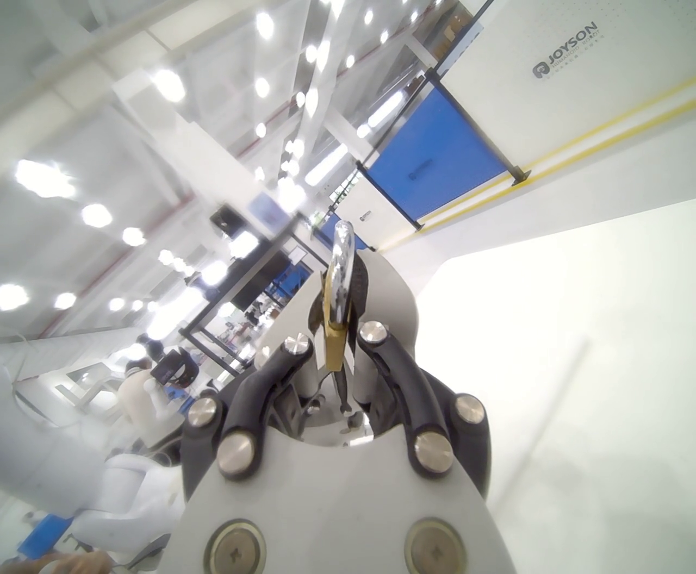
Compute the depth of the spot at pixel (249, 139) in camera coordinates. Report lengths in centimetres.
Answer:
497
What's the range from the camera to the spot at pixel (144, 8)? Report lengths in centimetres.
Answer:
249
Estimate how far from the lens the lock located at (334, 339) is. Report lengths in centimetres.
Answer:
14
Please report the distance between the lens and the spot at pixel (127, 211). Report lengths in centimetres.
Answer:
419
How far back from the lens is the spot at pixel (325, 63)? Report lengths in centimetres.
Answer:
432
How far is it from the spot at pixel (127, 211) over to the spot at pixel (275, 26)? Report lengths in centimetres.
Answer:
369
